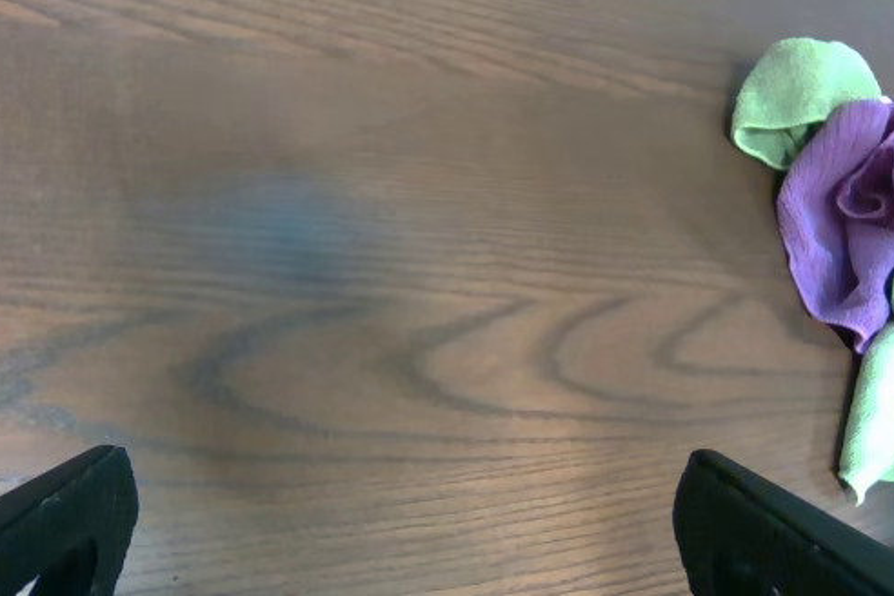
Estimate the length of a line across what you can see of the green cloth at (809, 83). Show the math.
Real size: about 12.0 cm
Opposite edges: (735, 142), (852, 50)
Apparent size = sqrt((852 - 735)^2 + (142 - 50)^2) = 149 px
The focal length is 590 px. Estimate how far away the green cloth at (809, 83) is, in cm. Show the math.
Depth = focal length * real size / apparent size = 590 * 12.0 / 149 = 47.5 cm
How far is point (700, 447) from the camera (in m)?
0.389
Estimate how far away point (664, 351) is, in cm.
40.9
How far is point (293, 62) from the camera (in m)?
0.395
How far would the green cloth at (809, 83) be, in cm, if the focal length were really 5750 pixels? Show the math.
Depth = focal length * real size / apparent size = 5750 * 12.0 / 149 = 463.1 cm
